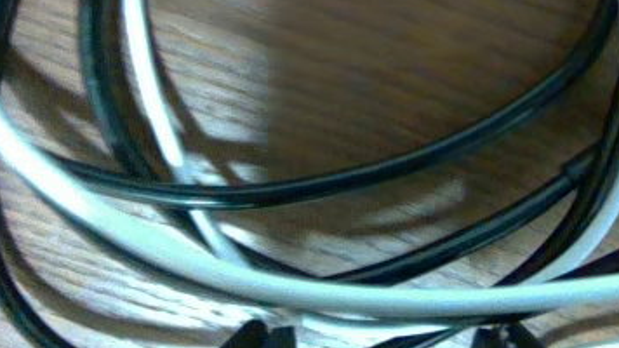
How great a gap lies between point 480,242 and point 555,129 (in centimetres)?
2.6

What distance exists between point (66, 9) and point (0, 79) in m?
0.019

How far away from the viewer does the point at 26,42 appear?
113 millimetres

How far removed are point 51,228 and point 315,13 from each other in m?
0.070

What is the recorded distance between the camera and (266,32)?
0.106 meters

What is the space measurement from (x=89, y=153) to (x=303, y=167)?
0.042 m

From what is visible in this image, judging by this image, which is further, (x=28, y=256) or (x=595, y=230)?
(x=28, y=256)

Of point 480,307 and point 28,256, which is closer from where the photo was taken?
point 480,307

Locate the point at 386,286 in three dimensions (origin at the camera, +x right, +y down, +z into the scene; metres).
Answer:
(0.016, 0.022, 0.113)

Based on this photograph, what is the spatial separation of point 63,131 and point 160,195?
0.024 metres

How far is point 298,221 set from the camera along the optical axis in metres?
0.115

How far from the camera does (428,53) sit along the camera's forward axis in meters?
0.103

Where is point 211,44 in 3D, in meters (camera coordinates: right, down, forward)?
(-0.018, -0.024, 0.108)

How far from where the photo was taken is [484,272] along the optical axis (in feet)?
0.371

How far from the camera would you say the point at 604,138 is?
9.9cm

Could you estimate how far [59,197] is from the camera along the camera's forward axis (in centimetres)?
11.3

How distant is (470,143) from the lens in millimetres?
104

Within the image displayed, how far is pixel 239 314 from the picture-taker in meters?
0.123

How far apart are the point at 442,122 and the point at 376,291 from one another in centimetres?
3.4

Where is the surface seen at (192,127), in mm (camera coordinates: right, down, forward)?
(-22, -9, 113)
